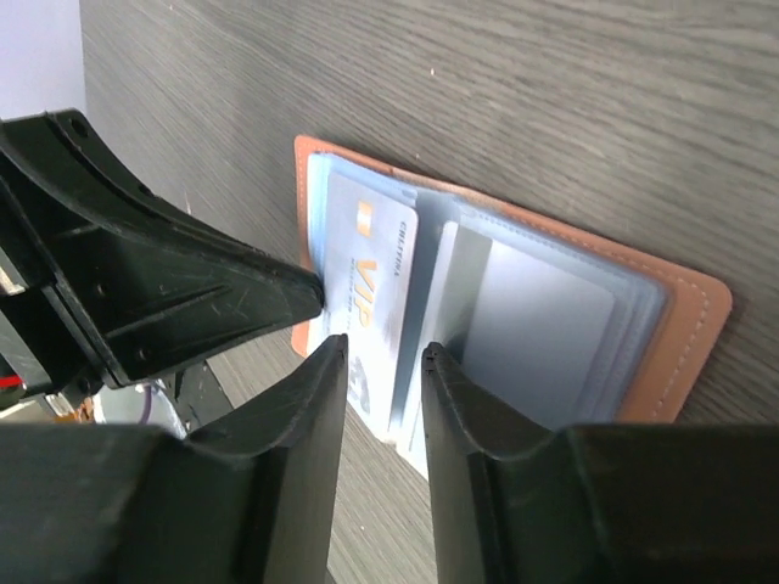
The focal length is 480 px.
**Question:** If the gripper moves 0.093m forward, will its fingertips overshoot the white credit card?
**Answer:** yes

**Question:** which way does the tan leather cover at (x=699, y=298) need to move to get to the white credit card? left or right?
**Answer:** left

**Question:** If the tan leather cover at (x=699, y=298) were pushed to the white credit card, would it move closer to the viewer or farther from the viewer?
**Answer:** farther

